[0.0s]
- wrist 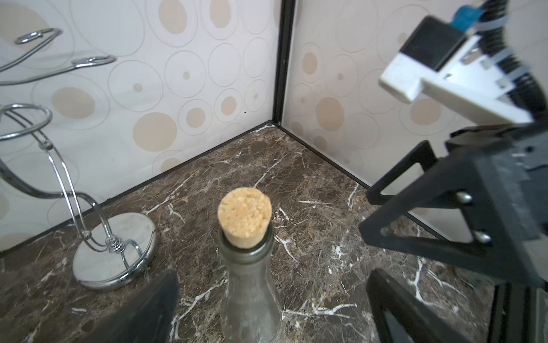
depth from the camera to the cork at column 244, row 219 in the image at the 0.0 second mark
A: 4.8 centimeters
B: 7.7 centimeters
B
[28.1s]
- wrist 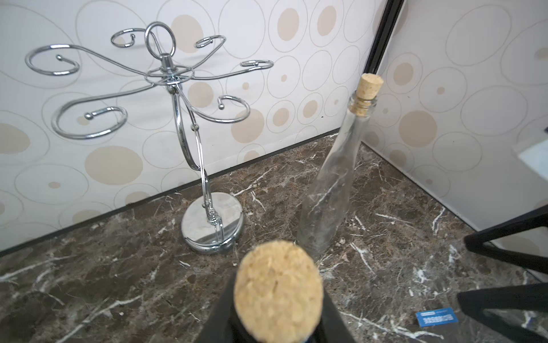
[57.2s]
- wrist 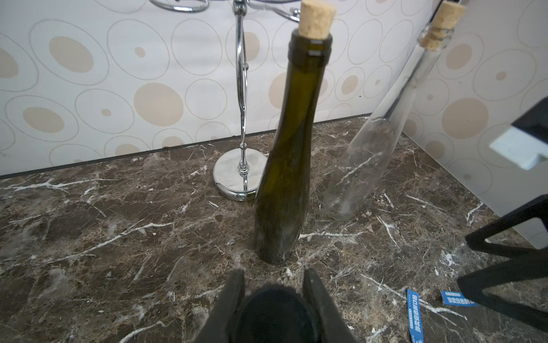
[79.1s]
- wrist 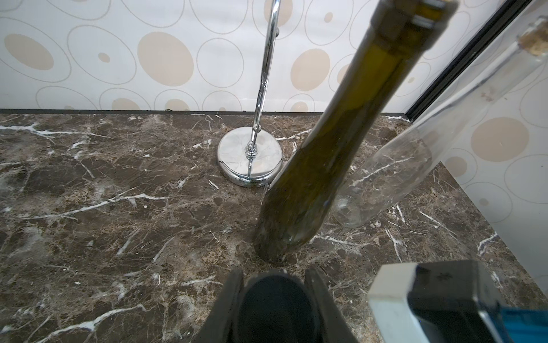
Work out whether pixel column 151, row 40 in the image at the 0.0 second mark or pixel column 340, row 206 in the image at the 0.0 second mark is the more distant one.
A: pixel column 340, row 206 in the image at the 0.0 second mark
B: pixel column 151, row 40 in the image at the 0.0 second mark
A
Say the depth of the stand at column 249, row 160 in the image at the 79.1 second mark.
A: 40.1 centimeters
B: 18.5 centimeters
A
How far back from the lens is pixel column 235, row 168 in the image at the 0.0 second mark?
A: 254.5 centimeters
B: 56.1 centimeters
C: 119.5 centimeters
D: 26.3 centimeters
B
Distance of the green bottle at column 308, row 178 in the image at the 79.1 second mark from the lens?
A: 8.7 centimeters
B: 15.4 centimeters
B
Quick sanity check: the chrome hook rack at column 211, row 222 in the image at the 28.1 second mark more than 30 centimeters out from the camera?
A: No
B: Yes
B
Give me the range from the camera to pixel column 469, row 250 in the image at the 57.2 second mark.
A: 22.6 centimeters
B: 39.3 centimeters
B
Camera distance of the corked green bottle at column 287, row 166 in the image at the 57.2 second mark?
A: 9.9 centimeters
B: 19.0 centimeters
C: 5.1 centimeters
B
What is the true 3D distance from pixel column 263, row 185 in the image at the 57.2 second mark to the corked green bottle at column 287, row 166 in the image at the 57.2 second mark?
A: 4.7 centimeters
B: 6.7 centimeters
A
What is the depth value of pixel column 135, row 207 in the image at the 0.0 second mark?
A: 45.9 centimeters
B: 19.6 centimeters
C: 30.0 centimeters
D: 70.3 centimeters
A
